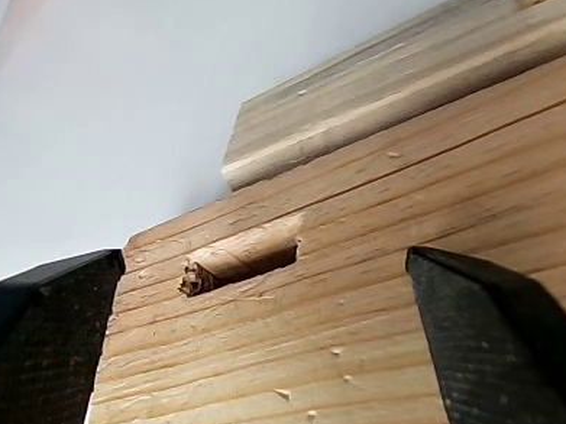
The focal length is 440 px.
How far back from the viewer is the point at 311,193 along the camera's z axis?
13.0 centimetres

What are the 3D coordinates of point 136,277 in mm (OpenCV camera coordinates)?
(-51, 23, 149)

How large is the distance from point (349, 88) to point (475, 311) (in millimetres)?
93

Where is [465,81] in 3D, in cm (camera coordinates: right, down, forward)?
(4.9, -3.5, 12.6)

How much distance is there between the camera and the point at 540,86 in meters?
0.110

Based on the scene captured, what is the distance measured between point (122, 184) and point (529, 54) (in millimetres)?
179

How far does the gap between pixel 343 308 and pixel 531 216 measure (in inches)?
1.77

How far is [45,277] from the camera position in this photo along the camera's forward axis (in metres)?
0.070

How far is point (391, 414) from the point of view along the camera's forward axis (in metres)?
0.091

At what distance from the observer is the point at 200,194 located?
18.4 cm

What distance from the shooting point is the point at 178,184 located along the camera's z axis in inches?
7.74

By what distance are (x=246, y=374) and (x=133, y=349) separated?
4.3cm

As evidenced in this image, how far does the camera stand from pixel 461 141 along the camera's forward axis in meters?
0.113

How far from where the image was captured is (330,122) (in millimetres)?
140

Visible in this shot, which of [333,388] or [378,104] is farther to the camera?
[378,104]

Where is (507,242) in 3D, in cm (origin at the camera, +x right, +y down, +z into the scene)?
(4.7, 0.7, 9.6)

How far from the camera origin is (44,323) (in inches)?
2.54

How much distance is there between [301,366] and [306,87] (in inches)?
3.86
